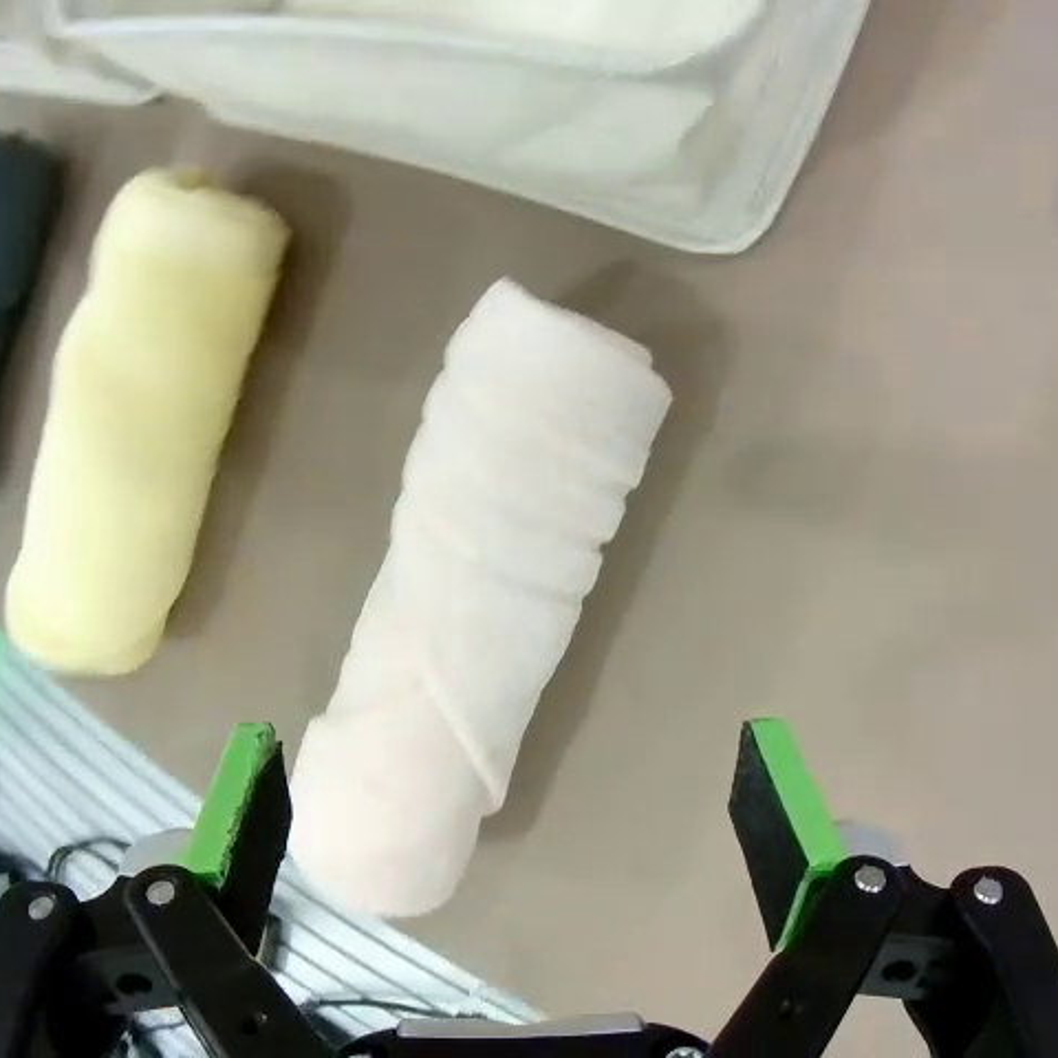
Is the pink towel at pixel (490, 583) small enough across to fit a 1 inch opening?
no
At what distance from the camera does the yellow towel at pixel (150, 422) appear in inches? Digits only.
12
